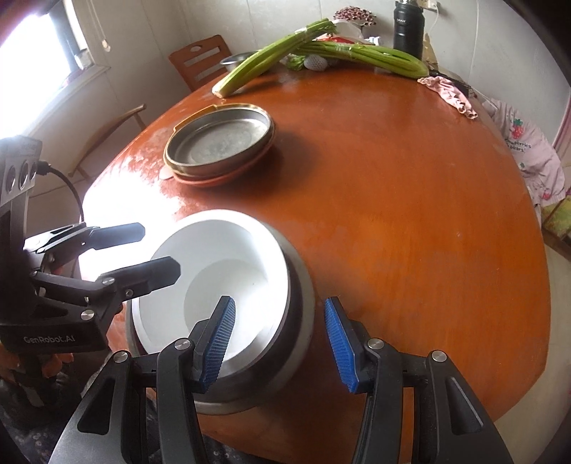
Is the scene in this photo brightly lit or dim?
Bright
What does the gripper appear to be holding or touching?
A white bowl-like container
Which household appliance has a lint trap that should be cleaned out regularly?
A clothes dryer
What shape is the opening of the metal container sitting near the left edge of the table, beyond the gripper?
It is round, appearing as an oval from this angle.
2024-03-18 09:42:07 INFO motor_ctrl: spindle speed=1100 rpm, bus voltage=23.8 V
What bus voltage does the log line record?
23.8 V
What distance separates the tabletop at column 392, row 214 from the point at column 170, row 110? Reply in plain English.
Estimated: 58.7 cm.
